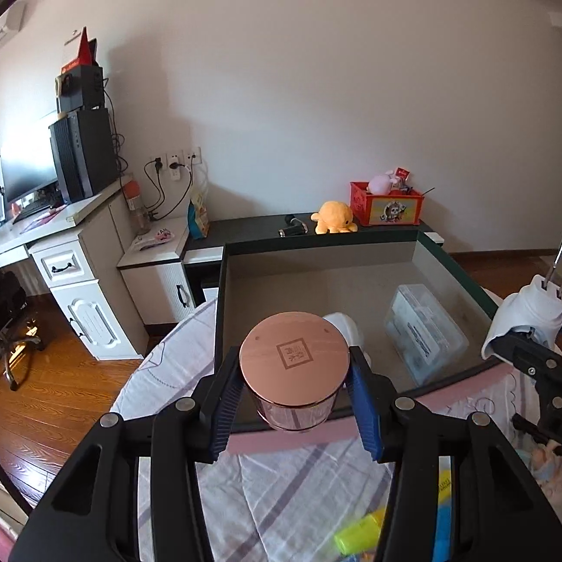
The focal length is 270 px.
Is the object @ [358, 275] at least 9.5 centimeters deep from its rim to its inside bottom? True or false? False.
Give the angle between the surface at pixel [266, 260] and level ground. Approximately 80°.
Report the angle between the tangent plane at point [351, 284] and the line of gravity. Approximately 88°.
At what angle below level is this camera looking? Approximately 36°.
